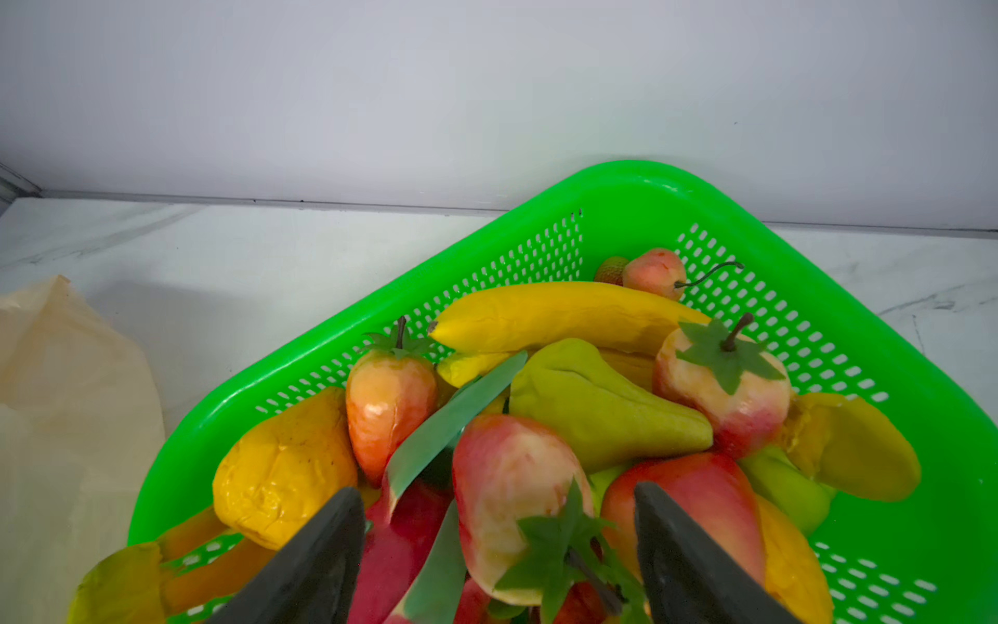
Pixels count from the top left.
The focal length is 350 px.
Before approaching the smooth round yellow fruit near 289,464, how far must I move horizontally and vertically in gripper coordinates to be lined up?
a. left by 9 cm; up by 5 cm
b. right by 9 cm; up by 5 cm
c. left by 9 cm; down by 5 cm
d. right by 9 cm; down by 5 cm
c
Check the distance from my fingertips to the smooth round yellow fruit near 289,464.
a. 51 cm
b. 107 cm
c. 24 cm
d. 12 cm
d
